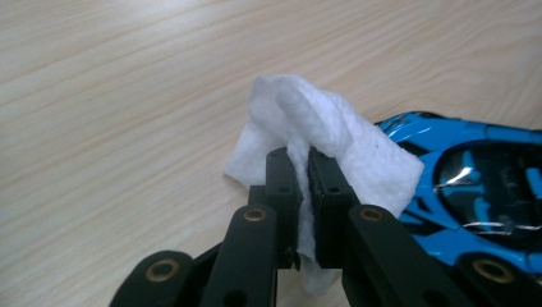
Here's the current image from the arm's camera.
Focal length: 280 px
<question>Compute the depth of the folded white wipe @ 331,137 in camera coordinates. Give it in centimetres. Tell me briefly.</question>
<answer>8.8 centimetres, roughly.</answer>
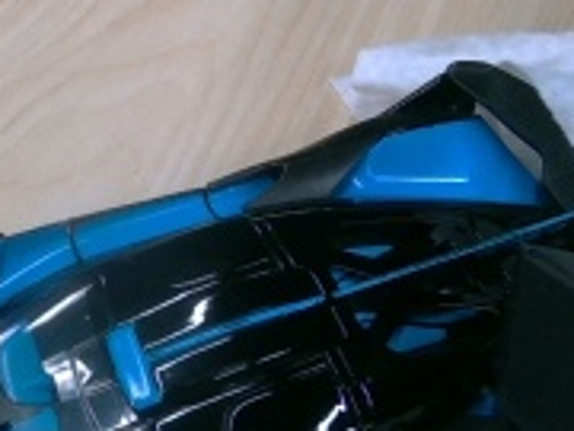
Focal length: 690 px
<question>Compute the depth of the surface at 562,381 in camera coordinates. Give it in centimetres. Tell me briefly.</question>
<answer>8.3 centimetres, roughly.</answer>
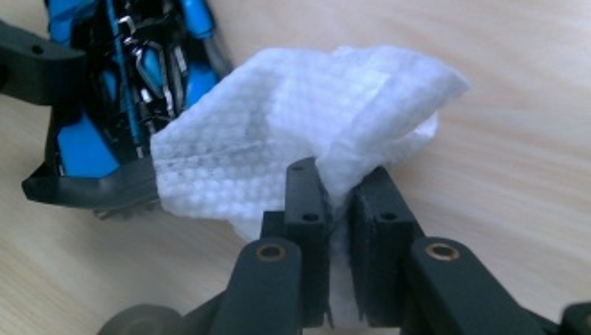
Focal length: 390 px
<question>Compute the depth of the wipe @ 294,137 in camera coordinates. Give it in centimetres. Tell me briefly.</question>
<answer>9.7 centimetres, roughly.</answer>
